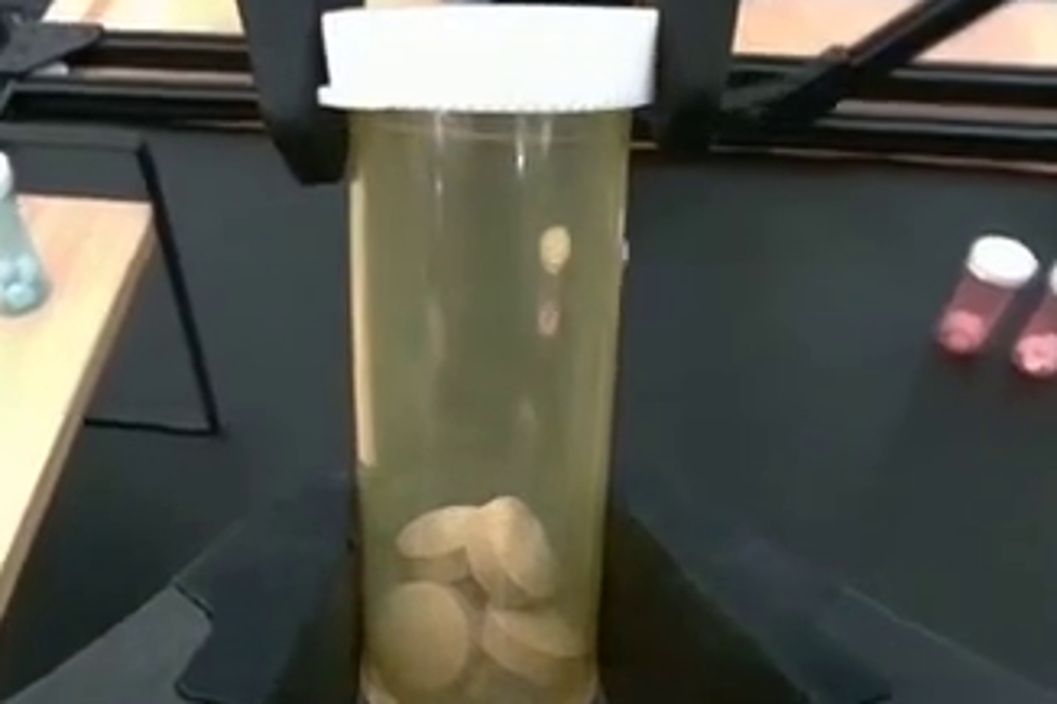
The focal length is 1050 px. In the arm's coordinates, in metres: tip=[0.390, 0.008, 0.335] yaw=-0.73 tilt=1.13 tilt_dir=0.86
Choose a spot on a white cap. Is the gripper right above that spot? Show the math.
White cap: pixel (458, 60)
Where the gripper would land: (475, 517)
Gap right in the image ≈ -0.002 m
Gap up in the image ≈ 0.004 m
Image right, in the arm's axes = (cos(yaw), sin(yaw)) = (cos(-0.73), sin(-0.73)) = (0.745, -0.667)
Image up, in the arm's axes = (-sin(yaw), cos(yaw)) = (0.667, 0.745)
Move = gap right * image right + gap up * image up = -0.002 * (0.745, -0.667) + 0.004 * (0.667, 0.745) = (0.001, 0.004) m
Target = tip + move = (0.390, 0.008) + (0.001, 0.004) = (0.391, 0.012) m
Length of the move = sqrt(0.001^2 + 0.004^2) = 0.004 m
Lined up (within 0.02 m)? 0.004 < 0.02, so yes
